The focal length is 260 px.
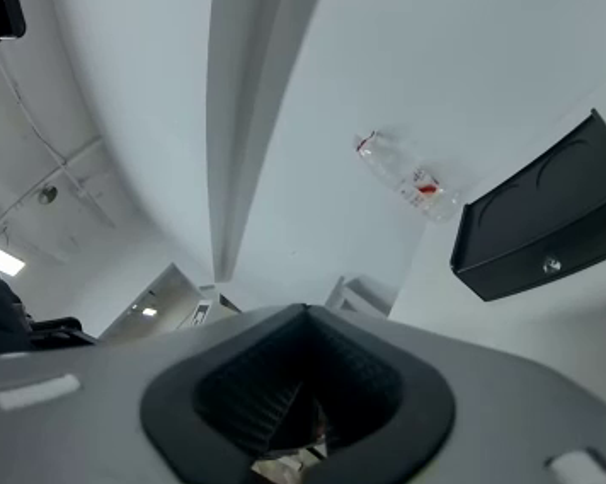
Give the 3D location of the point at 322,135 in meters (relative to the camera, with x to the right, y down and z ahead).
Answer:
(0.057, -0.307, 0.699)

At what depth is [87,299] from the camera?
104.71 inches

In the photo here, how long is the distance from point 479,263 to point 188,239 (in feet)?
7.345

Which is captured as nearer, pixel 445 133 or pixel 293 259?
pixel 445 133

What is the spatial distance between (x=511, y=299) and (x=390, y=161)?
1.461ft

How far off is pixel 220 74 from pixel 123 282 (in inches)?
123.46

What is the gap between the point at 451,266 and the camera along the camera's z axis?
326 millimetres

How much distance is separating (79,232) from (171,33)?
289.9 cm

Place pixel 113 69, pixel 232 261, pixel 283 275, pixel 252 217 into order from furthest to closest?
pixel 232 261 → pixel 283 275 → pixel 252 217 → pixel 113 69

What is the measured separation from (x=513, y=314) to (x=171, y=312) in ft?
17.706

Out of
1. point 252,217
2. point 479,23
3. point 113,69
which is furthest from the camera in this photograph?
point 252,217

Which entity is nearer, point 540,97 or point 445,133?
point 540,97

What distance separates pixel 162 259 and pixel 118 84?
8.076ft

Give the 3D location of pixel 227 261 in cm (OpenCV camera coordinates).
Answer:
(-69.5, 19.2, 236.1)

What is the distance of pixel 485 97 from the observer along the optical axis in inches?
15.25

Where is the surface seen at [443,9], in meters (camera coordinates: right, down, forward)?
(0.256, -0.398, 0.302)

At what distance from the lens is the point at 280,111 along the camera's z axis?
0.714 m

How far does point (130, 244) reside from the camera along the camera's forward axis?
2.896m

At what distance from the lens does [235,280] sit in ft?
9.222

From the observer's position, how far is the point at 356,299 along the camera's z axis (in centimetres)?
116.2

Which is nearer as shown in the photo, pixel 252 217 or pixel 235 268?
pixel 252 217

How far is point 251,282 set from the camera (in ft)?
8.380

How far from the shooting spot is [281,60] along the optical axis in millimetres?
568
